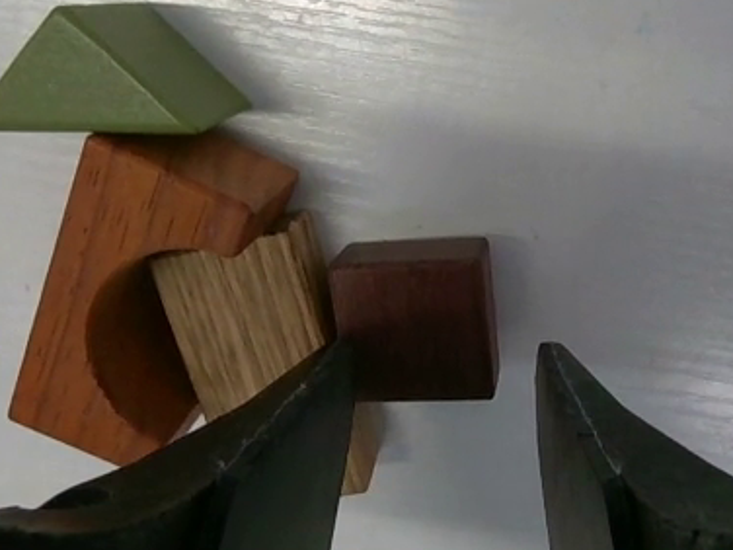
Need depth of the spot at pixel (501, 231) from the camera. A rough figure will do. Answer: 154 millimetres
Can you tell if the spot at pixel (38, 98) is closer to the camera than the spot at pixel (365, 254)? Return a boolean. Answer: True
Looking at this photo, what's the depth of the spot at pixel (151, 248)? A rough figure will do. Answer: 137 millimetres
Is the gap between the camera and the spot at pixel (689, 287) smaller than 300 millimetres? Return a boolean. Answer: True
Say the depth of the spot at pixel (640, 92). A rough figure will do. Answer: 139 millimetres
